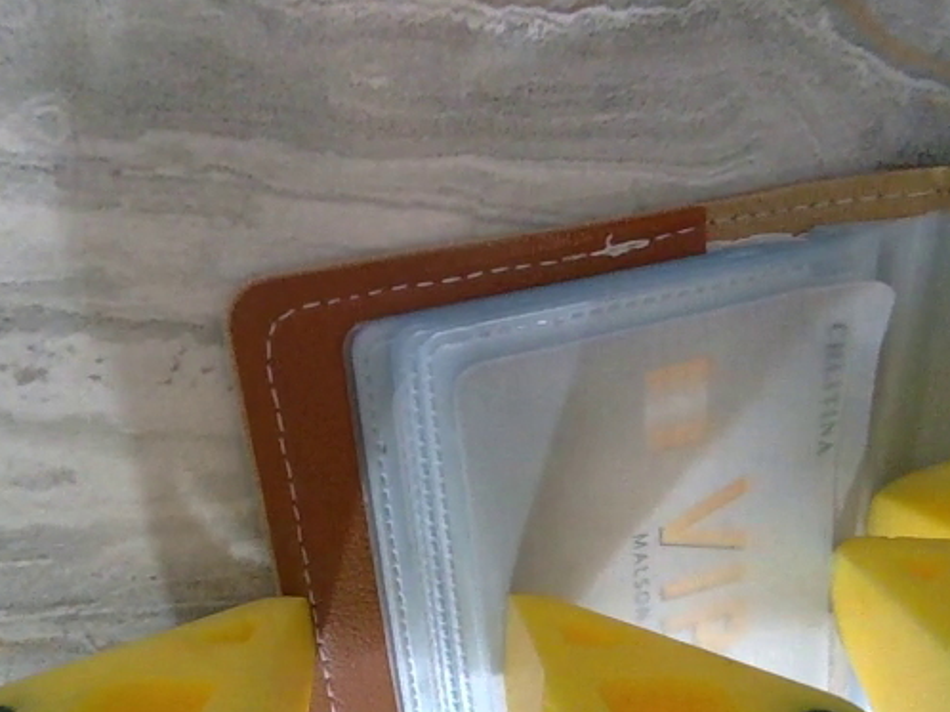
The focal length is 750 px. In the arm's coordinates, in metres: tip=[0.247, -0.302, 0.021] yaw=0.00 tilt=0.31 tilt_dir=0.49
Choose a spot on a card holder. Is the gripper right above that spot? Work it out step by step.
Card holder: at (298, 394)
Going straight down, the gripper lands at: (403, 637)
Offset right in the picture ≈ -0.011 m
Offset up in the picture ≈ 0.032 m
Picture right, in the arm's axes = (cos(yaw), sin(yaw)) = (cos(0.00), sin(0.00)) = (1.000, 0.000)
Picture up, in the arm's axes = (-sin(yaw), cos(yaw)) = (0.000, 1.000)
Move = offset right × picture right + offset up × picture up = -0.011 × (1.000, 0.000) + 0.032 × (0.000, 1.000) = (-0.011, 0.032) m
Target = tip + move = (0.247, -0.302) + (-0.011, 0.032) = (0.236, -0.270) m
Distance to move = √((-0.011)² + 0.032²) = 0.034 m
Lined up (within 0.02 m)? 0.034 ≥ 0.02, so no
